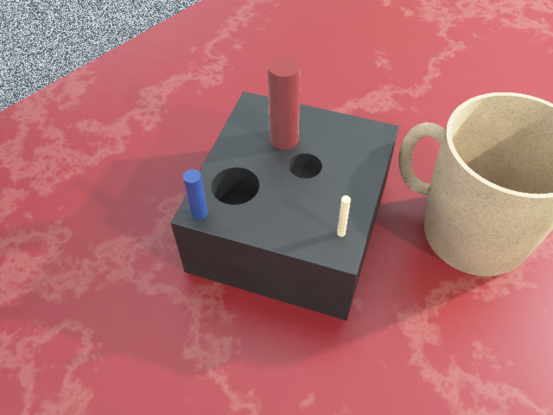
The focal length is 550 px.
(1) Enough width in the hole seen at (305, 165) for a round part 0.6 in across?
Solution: yes
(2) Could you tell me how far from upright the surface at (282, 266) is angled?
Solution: 0 deg
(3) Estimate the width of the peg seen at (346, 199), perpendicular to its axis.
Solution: 0.2 in
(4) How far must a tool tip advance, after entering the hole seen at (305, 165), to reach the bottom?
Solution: 0.6 in
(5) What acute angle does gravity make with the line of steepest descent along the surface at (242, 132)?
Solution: 90 deg
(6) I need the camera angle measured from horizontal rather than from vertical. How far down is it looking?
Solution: 53 deg
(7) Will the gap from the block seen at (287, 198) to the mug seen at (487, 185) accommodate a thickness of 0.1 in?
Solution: yes
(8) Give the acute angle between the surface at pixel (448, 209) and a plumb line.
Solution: 2 deg
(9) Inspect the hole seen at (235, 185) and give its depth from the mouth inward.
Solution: 1.2 in
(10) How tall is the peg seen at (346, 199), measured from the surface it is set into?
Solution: 1.5 in
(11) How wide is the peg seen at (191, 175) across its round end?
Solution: 0.4 in
